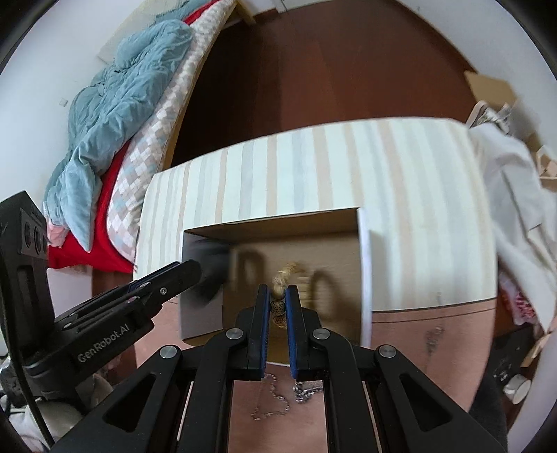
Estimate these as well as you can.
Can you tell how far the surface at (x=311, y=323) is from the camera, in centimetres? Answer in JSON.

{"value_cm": 8.6}

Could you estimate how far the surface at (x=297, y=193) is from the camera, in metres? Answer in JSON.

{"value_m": 0.245}

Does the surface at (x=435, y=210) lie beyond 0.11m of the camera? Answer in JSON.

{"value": true}

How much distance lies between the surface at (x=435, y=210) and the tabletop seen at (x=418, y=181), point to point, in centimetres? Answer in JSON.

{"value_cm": 3.7}

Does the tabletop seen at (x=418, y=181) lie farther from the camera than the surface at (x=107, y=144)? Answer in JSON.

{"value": false}

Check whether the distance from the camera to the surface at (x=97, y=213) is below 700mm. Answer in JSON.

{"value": true}

